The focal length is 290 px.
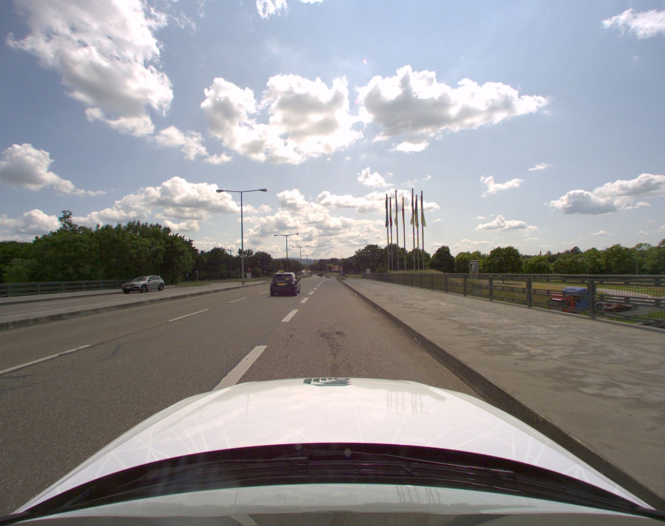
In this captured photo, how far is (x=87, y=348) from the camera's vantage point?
540cm

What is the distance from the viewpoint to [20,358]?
475 cm

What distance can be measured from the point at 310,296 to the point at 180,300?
7.35 metres

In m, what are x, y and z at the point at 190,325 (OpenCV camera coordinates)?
(-3.98, 1.74, 7.79)

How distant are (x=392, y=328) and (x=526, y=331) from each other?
291cm

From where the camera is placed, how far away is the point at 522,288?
9.68 metres

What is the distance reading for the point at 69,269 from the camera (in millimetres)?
29010

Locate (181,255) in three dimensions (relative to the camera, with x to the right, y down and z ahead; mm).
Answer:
(-24168, -1139, 44874)

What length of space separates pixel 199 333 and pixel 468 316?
694 cm

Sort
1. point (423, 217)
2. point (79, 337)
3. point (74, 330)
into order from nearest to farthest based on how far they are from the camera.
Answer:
point (79, 337) → point (74, 330) → point (423, 217)

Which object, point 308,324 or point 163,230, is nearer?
point 308,324

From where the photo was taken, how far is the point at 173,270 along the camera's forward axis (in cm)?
4927

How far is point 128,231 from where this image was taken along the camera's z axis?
41.3 m

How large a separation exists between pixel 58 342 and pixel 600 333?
10.8 metres

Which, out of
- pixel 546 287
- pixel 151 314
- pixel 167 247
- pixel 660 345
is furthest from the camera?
pixel 167 247

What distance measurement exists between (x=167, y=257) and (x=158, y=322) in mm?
39919

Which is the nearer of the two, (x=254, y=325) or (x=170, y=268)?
(x=254, y=325)

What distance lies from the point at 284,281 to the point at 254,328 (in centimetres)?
1019

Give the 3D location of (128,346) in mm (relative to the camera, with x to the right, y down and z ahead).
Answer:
(-4123, 1670, 5570)

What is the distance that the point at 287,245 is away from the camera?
63809 mm

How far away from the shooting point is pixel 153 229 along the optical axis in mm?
39857

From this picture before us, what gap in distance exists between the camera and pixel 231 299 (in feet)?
50.0

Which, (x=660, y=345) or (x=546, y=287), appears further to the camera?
(x=546, y=287)
